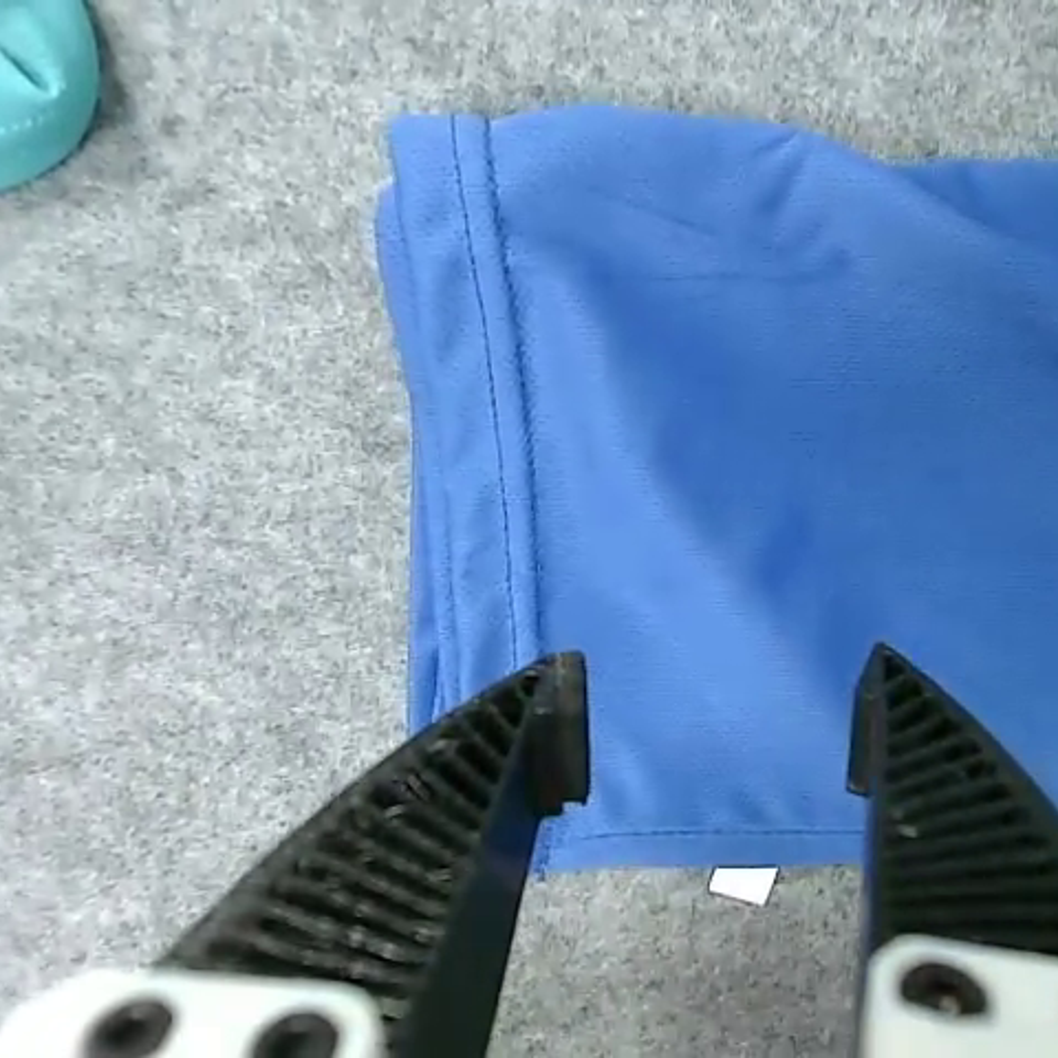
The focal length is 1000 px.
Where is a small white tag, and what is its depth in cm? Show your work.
Pixel: (743, 887)
Edges: (708, 886), (772, 886)
Apparent size = 772 - 708 = 64 px
Physical size ≈ 1.4 cm
Distance = focal length × physical size / apparent size = 1000 × 1.4 / 64 = 21.9 cm
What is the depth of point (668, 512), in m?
0.209
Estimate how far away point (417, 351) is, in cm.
20.3
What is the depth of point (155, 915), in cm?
21.5
